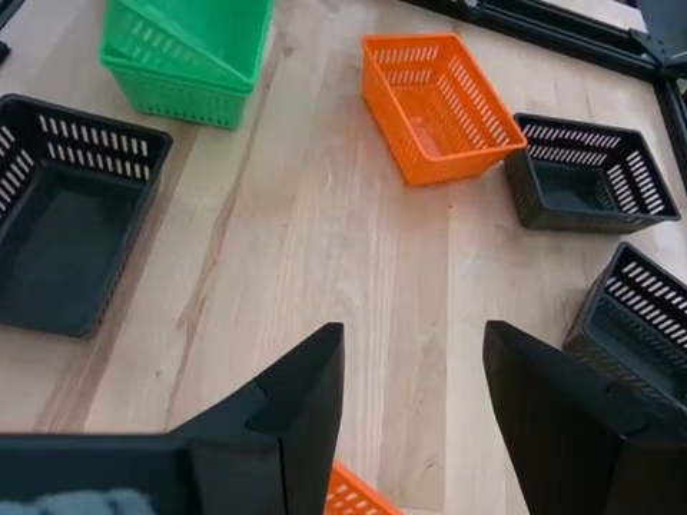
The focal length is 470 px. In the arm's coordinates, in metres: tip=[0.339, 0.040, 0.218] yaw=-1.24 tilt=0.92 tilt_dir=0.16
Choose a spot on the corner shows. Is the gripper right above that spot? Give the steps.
Corner shows: pixel (359, 492)
Where the gripper would land: (310, 466)
Offset right in the picture ≈ 0.025 m
Offset up in the picture ≈ -0.018 m
Picture right, in the arm's axes = (cos(yaw), sin(yaw)) = (cos(-1.24), sin(-1.24)) = (0.325, -0.946)
Picture up, in the arm's axes = (-sin(yaw), cos(yaw)) = (0.946, 0.325)
Move = offset right × picture right + offset up × picture up = 0.025 × (0.325, -0.946) + (-0.018) × (0.946, 0.325) = (-0.009, -0.030) m
Target = tip + move = (0.339, 0.040) + (-0.009, -0.030) = (0.330, 0.010) m
Length of the move = √((-0.009)² + (-0.030)²) = 0.031 m
Lined up (within 0.02 m)? 0.031 ≥ 0.02, so no
